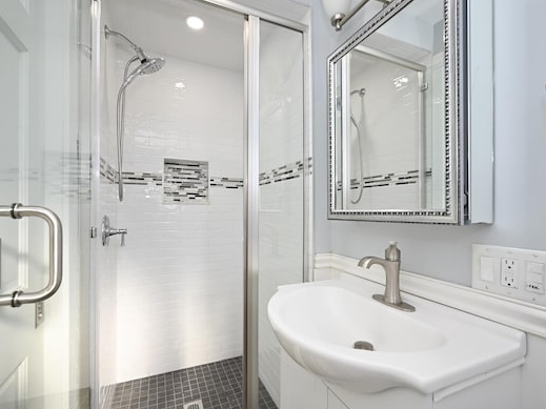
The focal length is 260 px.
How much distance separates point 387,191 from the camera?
959mm

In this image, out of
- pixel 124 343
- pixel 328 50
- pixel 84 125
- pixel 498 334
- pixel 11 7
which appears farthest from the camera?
pixel 124 343

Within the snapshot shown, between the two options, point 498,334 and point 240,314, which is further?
point 240,314

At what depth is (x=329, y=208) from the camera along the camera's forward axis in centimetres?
117

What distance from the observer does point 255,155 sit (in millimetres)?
1314

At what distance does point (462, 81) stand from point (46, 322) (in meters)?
1.23

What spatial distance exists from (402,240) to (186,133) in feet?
5.28

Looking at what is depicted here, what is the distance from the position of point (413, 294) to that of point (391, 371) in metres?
0.46

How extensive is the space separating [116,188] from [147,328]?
970 mm

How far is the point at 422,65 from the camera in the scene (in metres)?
0.83

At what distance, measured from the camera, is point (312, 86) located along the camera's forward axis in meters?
1.33

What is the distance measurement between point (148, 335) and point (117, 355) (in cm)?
20

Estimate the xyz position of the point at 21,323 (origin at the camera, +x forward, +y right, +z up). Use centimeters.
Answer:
(52, -51, -24)

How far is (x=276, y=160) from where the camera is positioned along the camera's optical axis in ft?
4.54

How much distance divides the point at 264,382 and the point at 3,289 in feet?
4.02

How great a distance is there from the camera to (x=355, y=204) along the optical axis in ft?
3.55

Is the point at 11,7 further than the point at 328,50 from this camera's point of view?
No

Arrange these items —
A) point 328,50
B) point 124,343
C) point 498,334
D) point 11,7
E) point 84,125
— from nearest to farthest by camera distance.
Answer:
1. point 11,7
2. point 498,334
3. point 84,125
4. point 328,50
5. point 124,343

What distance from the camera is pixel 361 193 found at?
106 centimetres

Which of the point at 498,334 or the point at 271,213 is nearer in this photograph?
the point at 498,334

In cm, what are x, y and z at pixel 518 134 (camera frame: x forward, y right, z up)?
(63, 59, 17)

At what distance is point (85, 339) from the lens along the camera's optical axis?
98 centimetres

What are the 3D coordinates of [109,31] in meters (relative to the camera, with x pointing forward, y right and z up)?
(1.50, -0.94, 1.00)
